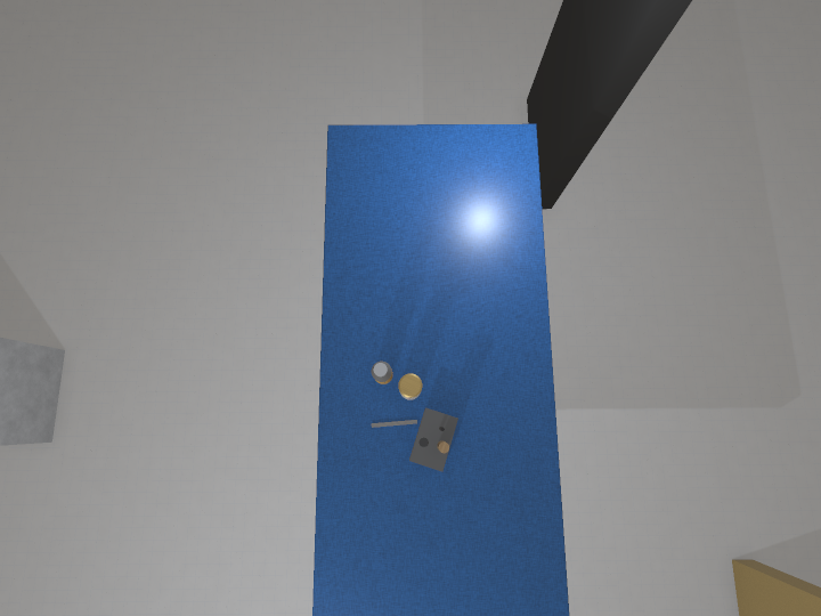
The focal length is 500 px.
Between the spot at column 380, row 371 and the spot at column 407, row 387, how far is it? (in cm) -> Around 6.9 cm.
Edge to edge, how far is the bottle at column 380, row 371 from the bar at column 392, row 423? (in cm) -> Around 9.1 cm.
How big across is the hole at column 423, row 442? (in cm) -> Around 2.2 cm.
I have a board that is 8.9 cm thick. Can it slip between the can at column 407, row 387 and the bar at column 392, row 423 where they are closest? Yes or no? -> No.
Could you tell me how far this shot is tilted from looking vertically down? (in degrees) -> Around 12°.
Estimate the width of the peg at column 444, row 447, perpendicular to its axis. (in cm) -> Around 2.4 cm.
